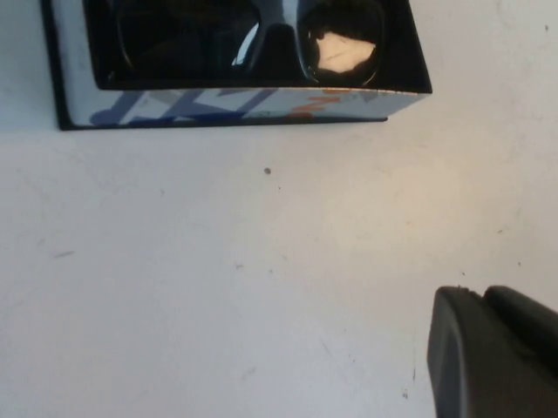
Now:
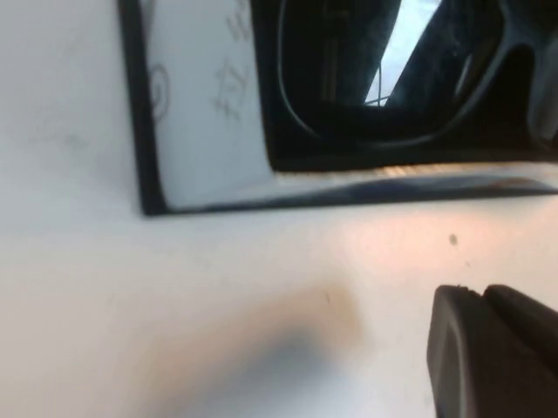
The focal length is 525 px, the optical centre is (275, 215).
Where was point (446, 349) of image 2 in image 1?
on the gripper
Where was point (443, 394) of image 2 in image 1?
on the gripper
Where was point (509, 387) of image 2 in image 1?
on the gripper
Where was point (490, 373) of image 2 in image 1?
on the gripper
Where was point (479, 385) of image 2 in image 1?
on the gripper
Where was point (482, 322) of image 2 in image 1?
on the gripper
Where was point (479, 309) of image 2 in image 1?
on the gripper
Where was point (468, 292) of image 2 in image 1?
on the gripper
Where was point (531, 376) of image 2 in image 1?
on the gripper
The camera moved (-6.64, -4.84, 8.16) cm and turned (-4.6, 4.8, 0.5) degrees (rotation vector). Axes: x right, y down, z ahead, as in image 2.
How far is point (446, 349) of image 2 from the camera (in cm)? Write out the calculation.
Match in image 1: it moves with the camera, so can't triangulate
Estimated depth ≈ 10.1 cm
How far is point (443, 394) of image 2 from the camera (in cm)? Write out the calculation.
Match in image 1: it moves with the camera, so can't triangulate
Estimated depth ≈ 10.4 cm
